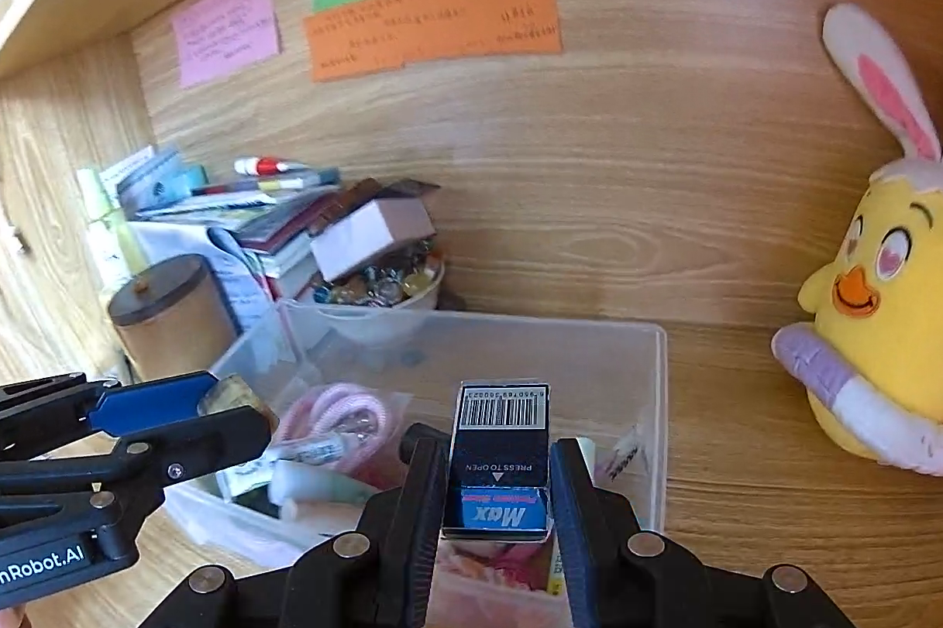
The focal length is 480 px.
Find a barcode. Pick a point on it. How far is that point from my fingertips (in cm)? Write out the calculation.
Where the fingertips would meet: at (496, 468), depth ≈ 12.9 cm
Barcode: at (486, 409), depth ≈ 13.5 cm
Ahead = object depth - fingertip depth = 13.5 - 12.9 = 0.6 cm
Right of the fingertips ≈ -0.3 cm
Down from the fingertips ≈ -1.6 cm
Total distance = sqrt(ahead^2 + right^2 + down^2) = sqrt(0.6^2 + (-0.3)^2 + (-1.6)^2) = 1.7 cm
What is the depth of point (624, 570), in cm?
7.4
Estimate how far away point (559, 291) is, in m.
0.391
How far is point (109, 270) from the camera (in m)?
0.307
